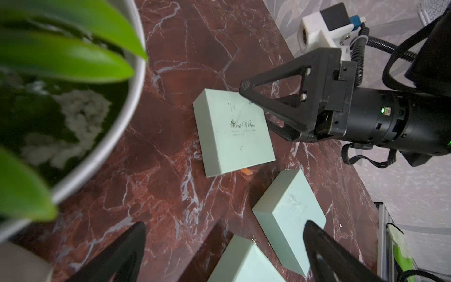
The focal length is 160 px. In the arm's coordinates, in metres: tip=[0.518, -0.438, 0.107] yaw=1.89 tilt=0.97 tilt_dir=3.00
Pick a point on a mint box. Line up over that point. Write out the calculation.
Mint box: at (243, 264)
Where the gripper would land: (178, 220)
Offset right in the picture ≈ 0.058 m
Offset up in the picture ≈ -0.038 m
Picture right, in the arm's axes = (cos(yaw), sin(yaw)) = (cos(1.89), sin(1.89)) = (-0.314, 0.949)
Picture up, in the arm's axes = (-sin(yaw), cos(yaw)) = (-0.949, -0.314)
Move = offset right × picture right + offset up × picture up = 0.058 × (-0.314, 0.949) + (-0.038) × (-0.949, -0.314) = (0.018, 0.067) m
New position = tip + move = (0.518, -0.438) + (0.018, 0.067) = (0.536, -0.371) m
Length of the move = √(0.018² + 0.067²) = 0.069 m
Already lined up (within 0.02 m)? 0.069 ≥ 0.02, so no
